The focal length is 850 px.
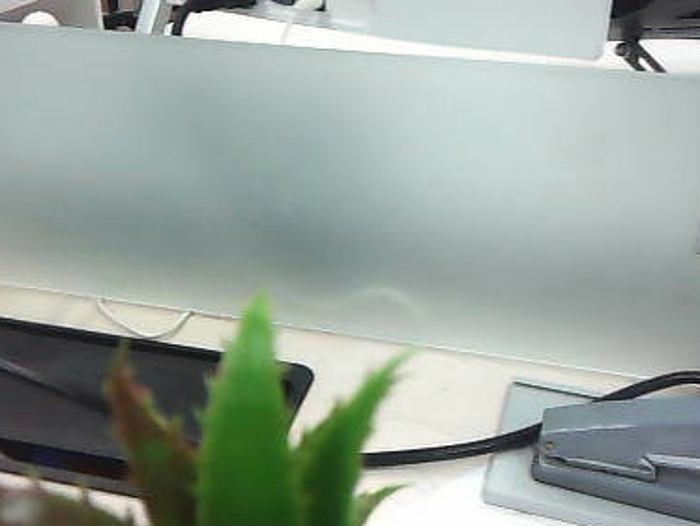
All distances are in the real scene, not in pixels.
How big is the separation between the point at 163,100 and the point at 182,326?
0.131 m

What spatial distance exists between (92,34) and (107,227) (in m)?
0.113

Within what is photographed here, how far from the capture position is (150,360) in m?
0.454

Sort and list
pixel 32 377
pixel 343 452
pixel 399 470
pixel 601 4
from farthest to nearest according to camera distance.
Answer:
pixel 601 4 → pixel 32 377 → pixel 399 470 → pixel 343 452

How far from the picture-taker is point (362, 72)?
41.5 cm

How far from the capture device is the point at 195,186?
470 millimetres

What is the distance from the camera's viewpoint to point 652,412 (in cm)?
36.2

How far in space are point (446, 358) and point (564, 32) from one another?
8.01 inches

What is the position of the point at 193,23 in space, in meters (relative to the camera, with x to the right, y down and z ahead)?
(-0.104, -0.159, 0.567)

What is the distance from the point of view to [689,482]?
14.24 inches

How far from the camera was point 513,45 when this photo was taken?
51.3cm

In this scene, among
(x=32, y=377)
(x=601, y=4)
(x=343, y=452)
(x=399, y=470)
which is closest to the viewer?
(x=343, y=452)

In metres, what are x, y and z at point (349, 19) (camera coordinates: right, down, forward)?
(-0.001, -0.154, 0.543)

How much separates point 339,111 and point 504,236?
105 millimetres

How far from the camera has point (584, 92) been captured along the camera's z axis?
388 millimetres

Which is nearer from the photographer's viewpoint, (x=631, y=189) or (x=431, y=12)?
(x=631, y=189)

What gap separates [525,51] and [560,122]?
0.131 meters

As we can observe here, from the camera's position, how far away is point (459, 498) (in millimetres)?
372

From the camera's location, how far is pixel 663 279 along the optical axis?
418mm

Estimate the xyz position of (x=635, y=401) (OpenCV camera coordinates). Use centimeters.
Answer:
(12.4, 6.0, 37.2)

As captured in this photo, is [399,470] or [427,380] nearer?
[399,470]

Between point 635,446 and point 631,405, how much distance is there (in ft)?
0.062

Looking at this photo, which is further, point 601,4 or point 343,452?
point 601,4
